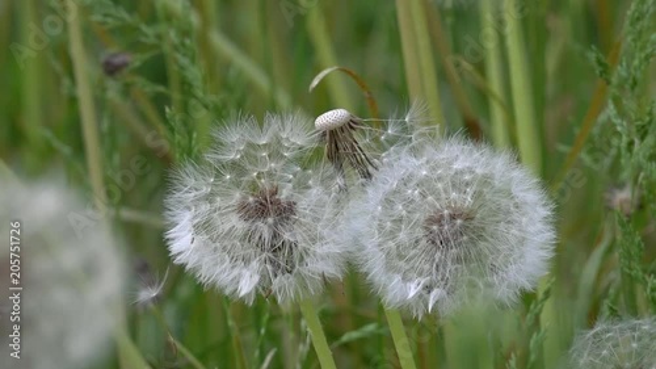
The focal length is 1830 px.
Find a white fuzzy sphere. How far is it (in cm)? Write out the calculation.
Pixel: (451, 227)
Opposite edges: (344, 233), (551, 225)
Span in pixels = √((551 − 344)² + (233 − 225)²) = 207 px
Actual span ≈ 4.8 cm
Distance from the camera = focal length × actual span / span in pixels = 1830 × 4.8 / 207 = 42.4 cm
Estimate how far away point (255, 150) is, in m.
0.43
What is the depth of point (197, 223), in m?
0.43
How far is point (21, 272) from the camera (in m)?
0.52
